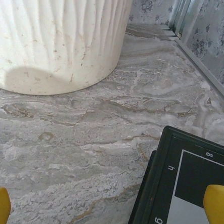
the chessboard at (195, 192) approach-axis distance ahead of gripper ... 3.1cm
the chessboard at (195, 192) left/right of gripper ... right
